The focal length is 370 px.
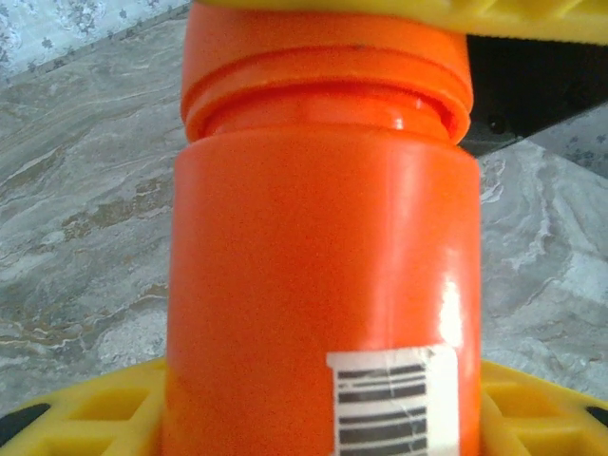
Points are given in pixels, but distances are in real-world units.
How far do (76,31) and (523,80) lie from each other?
1.809 ft

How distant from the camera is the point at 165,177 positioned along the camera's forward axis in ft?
1.239

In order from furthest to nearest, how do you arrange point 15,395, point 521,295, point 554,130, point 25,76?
point 554,130 > point 25,76 > point 521,295 > point 15,395

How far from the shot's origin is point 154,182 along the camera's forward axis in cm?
37.1

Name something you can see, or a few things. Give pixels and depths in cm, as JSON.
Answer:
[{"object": "cap", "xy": [323, 66], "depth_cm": 4.9}, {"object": "bottle", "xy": [318, 284], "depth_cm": 4.7}, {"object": "white barcode label", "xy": [391, 399], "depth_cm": 4.7}]

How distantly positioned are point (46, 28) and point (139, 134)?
0.182m

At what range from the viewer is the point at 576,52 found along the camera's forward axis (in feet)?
0.272

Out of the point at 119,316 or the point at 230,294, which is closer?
the point at 230,294

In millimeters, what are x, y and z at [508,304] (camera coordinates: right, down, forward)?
(197, 75, 365)

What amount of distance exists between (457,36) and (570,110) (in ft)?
0.175

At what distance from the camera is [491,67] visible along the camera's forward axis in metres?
0.104

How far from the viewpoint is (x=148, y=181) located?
370mm

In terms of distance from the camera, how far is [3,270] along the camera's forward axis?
292 mm

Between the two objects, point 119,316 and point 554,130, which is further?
point 554,130

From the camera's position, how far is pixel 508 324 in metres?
0.352

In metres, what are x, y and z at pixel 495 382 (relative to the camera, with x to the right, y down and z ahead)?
(0.034, 0.028, 0.067)

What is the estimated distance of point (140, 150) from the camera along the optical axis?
0.392m

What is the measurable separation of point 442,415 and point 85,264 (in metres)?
0.329
